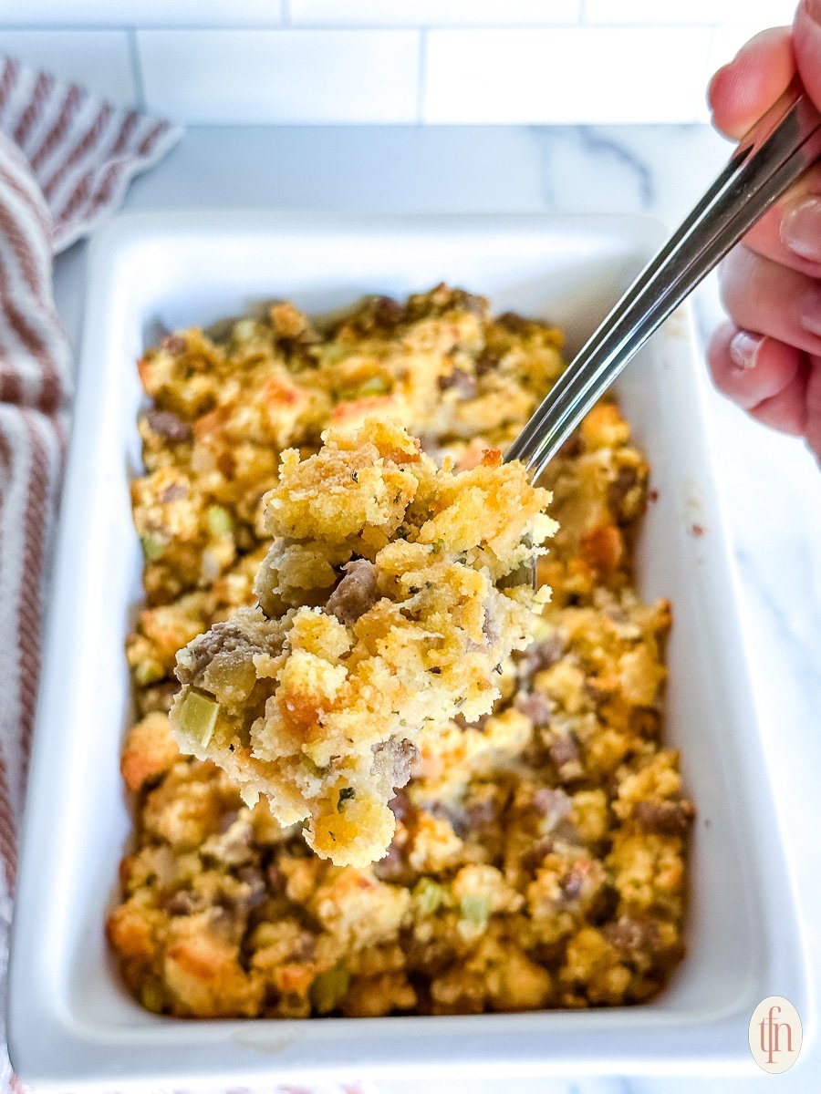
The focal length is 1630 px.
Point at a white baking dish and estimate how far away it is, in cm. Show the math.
Pixel: (108, 593)
Opposite edges: (324, 219), (436, 1066)
Apparent size = √((436 - 324)² + (1066 - 219)²) = 854 px
Actual size ≈ 30.0 cm
Depth = focal length × actual size / apparent size = 1630 × 30.0 / 854 = 57.3 cm
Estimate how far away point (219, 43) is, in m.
0.759
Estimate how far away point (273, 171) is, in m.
0.786
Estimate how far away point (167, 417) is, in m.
0.659
